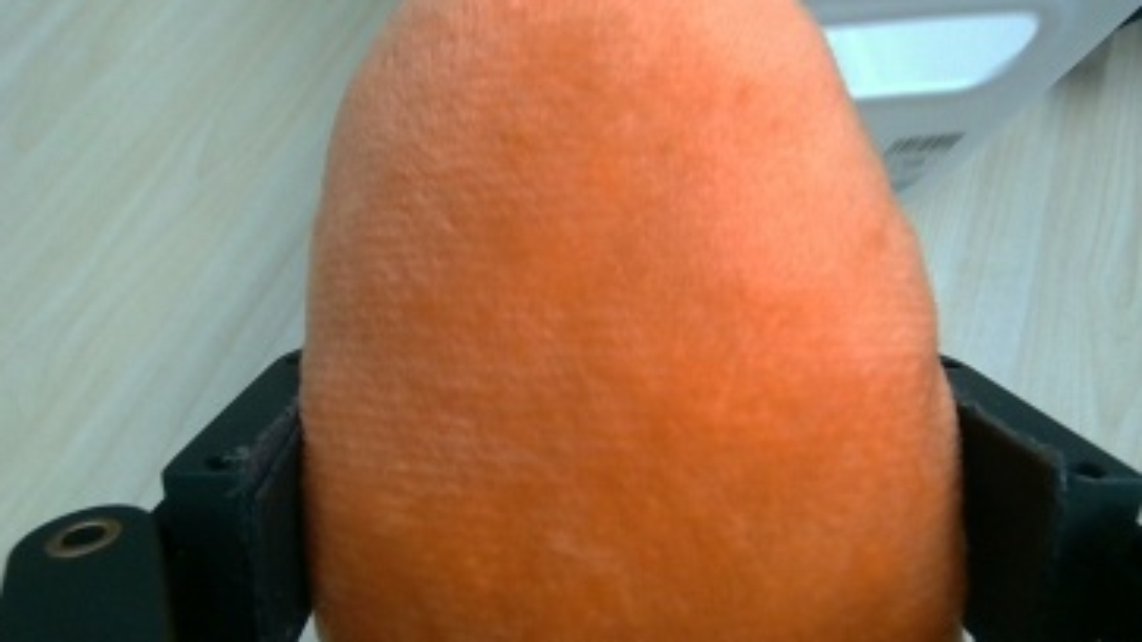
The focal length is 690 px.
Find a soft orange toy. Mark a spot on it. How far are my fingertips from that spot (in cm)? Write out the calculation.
Where the fingertips would meet: pixel (609, 382), depth ≈ 11.4 cm
Soft orange toy: pixel (630, 470), depth ≈ 6.0 cm
Ahead = object depth - fingertip depth = 6.0 - 11.4 = -5.4 cm
Right of the fingertips ≈ -0.3 cm
Down from the fingertips ≈ 0.4 cm
Total distance = √(ahead² + right² + down²) = √((-5.4)² + (-0.3)² + 0.4²) = 5.4 cm
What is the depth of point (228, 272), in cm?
25.1
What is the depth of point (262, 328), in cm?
24.4
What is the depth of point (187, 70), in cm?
28.2
